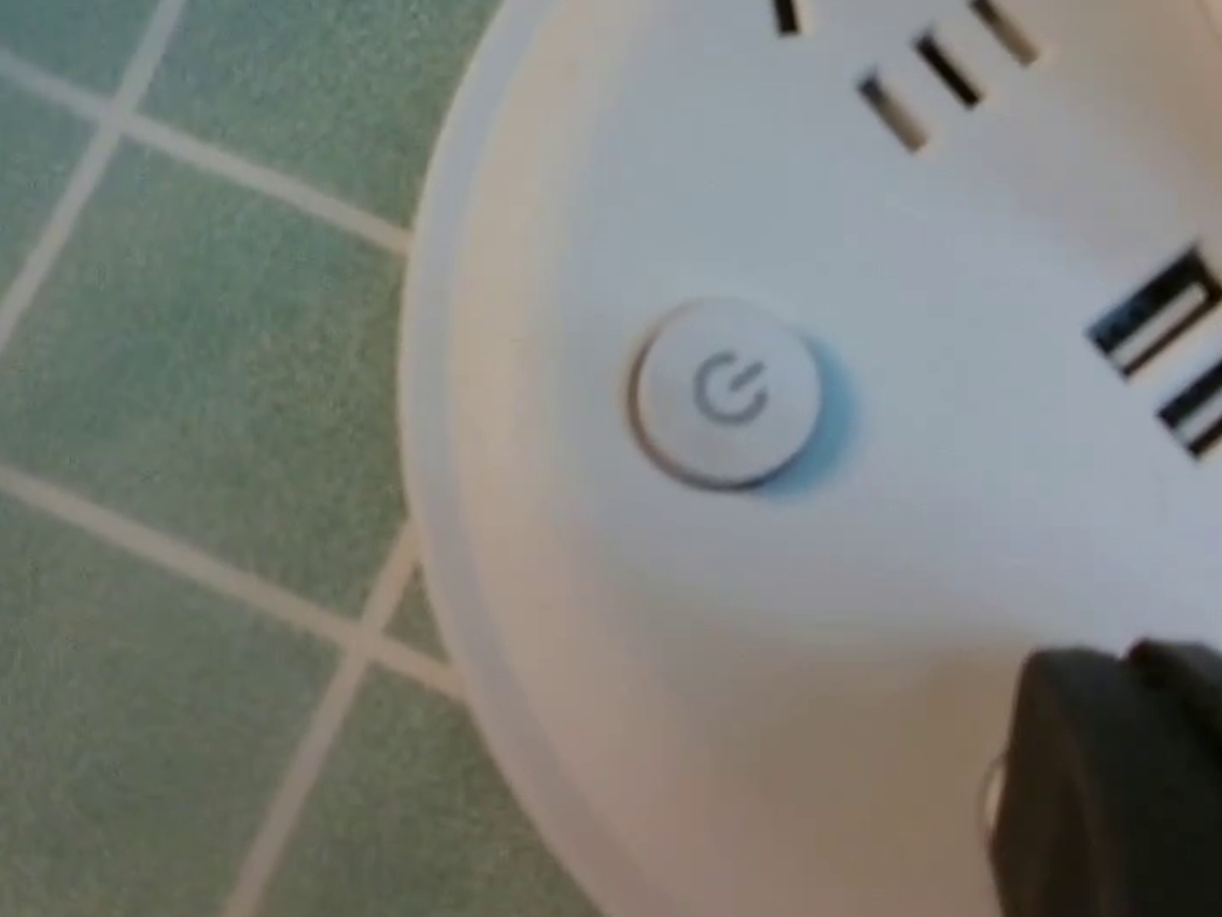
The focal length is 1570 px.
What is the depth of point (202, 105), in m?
0.16
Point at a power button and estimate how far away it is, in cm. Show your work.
Position in the image: (729, 369)
Edge pixels: (634, 394), (820, 394)
Apparent size = 820 - 634 = 186 px
Actual size: about 1.5 cm
Distance from the camera = focal length * actual size / apparent size = 1570 * 1.5 / 186 = 12.7 cm
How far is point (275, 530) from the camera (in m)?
0.16
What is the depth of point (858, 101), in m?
0.13
